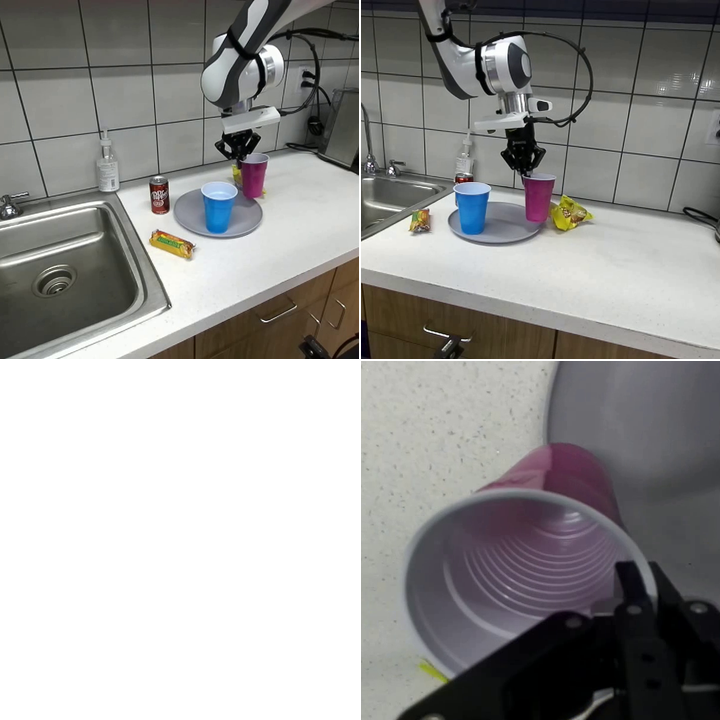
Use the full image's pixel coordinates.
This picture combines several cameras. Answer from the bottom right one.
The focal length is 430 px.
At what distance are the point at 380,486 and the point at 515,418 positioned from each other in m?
0.12

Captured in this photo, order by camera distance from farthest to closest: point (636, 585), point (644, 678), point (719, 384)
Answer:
point (719, 384) → point (636, 585) → point (644, 678)

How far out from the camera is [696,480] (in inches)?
10.70

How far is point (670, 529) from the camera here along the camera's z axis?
28.8cm

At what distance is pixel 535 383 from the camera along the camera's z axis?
27.2 centimetres

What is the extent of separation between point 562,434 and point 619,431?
0.118 feet

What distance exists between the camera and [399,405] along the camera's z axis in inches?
11.72

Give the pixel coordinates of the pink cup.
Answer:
[575, 472]

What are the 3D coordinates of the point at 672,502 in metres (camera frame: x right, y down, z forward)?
(0.087, -0.025, 0.280)

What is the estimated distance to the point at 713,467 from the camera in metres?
0.27

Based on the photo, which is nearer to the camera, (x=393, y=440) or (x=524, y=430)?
(x=524, y=430)

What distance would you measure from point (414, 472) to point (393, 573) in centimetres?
9.1

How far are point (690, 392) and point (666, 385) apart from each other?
0.01 m

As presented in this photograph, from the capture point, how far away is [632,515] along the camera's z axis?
0.952 ft

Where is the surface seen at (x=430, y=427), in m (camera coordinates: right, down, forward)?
(-0.075, -0.077, 0.299)

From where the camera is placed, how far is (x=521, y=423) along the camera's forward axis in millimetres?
285

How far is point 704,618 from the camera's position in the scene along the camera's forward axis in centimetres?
11.9

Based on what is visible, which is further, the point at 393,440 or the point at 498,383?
the point at 393,440
